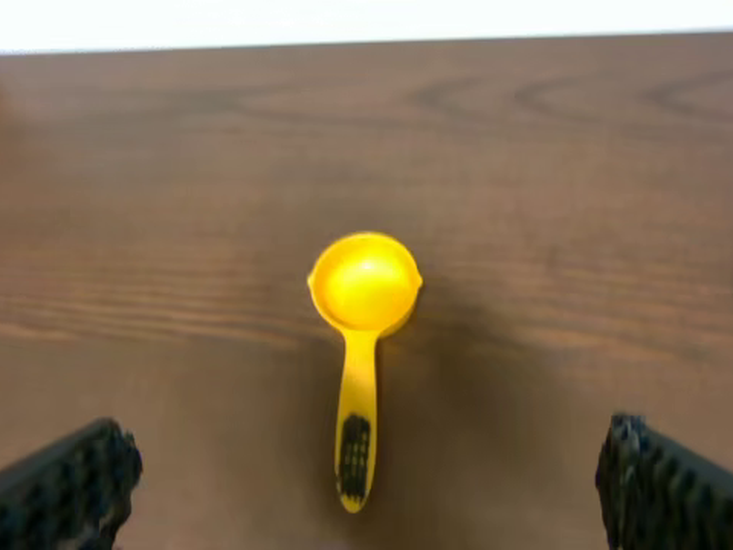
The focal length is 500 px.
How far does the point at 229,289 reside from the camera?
1.107ft

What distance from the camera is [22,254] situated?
37.3cm

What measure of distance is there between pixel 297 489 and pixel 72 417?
14.5cm

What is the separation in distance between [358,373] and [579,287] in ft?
0.499

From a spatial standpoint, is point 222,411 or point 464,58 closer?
point 222,411

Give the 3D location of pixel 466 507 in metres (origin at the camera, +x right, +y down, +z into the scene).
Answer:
(0.050, 0.117, 0.247)

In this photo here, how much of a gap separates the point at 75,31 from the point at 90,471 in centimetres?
59.5

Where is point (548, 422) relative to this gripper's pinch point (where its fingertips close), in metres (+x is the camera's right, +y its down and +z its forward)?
(0.099, 0.047, 0.173)

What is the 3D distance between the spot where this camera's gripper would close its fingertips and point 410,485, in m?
0.179

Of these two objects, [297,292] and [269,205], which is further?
[269,205]

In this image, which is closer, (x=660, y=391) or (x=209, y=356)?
(x=660, y=391)

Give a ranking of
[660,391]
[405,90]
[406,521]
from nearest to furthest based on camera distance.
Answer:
[406,521] → [660,391] → [405,90]

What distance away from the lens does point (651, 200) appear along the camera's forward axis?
0.350 metres

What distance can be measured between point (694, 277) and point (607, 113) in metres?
0.166

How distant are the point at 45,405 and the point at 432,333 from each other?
0.239m

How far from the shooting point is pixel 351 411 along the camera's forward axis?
0.270 m

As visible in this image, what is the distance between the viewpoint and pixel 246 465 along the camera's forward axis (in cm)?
26.9

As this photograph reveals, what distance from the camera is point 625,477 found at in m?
0.087

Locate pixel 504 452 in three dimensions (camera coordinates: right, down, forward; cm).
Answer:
(7.3, 9.4, 26.1)

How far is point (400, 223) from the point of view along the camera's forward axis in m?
0.358

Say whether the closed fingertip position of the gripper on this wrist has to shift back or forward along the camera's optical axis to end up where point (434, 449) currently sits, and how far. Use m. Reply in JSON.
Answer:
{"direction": "forward", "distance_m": 0.170}

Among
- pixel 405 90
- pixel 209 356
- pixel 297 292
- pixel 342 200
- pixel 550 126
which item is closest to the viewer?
pixel 209 356

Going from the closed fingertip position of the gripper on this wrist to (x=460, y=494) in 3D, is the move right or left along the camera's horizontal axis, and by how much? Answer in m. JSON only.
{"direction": "right", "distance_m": 0.048}

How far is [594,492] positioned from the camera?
0.246m

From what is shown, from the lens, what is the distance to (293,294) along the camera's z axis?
331 mm

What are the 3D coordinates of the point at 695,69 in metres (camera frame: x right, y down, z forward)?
(0.291, -0.182, 0.430)

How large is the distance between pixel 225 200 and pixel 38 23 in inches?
13.62
